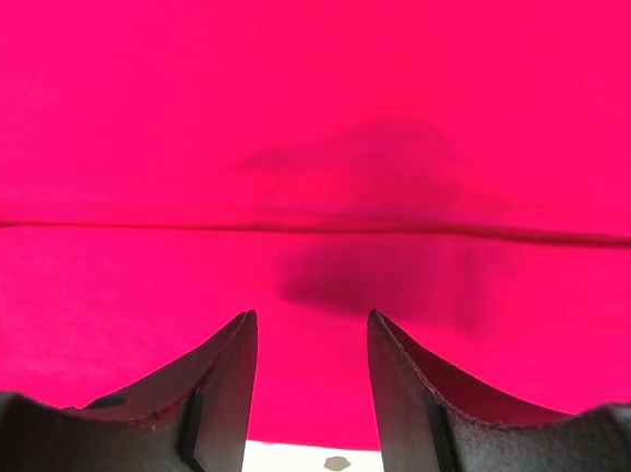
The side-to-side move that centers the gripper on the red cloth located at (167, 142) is 1.8 inches left.
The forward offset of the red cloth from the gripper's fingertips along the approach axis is 1.4 inches.
